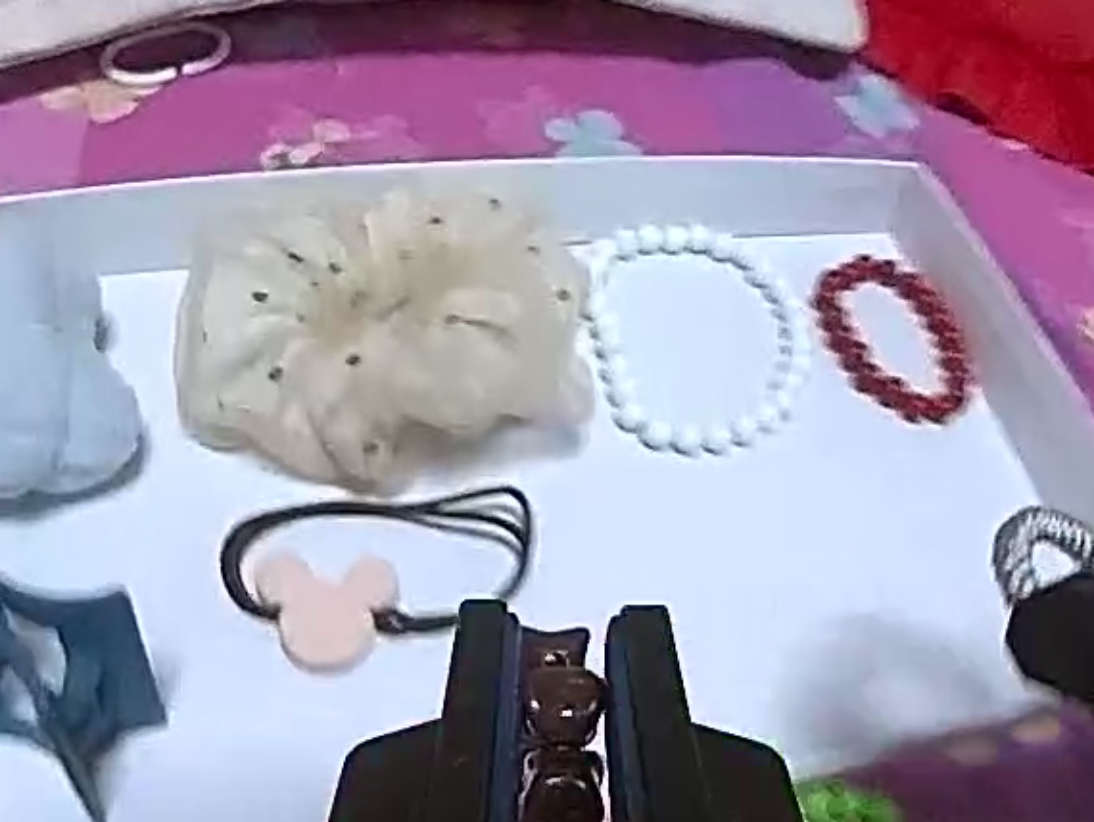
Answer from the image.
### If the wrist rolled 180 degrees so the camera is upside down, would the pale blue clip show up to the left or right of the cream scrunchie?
right

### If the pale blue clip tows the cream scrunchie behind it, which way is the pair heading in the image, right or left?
left

